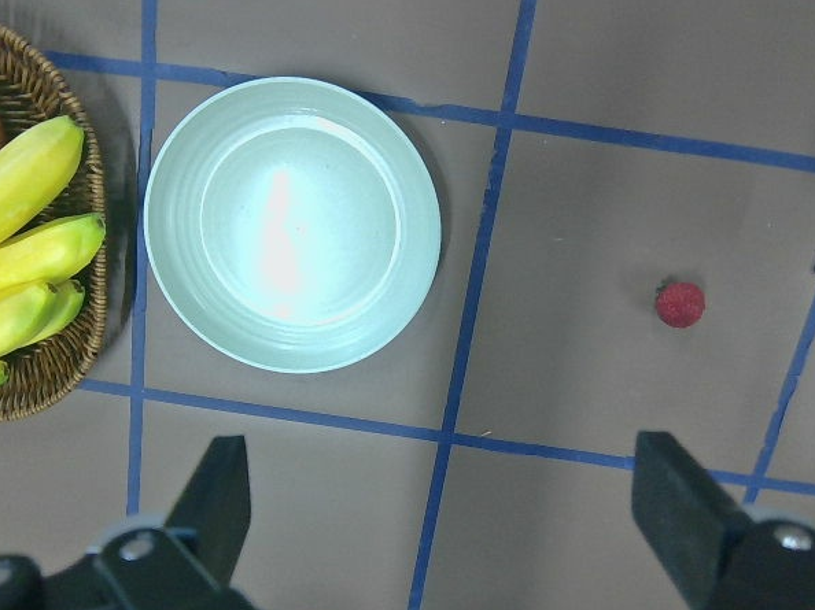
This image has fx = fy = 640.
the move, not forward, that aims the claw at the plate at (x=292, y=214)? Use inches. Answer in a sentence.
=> In its own frame, the gripper should go toward the plate by 3.4 inches to the left and 1.3 inches up.
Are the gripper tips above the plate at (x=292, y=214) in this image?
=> No.
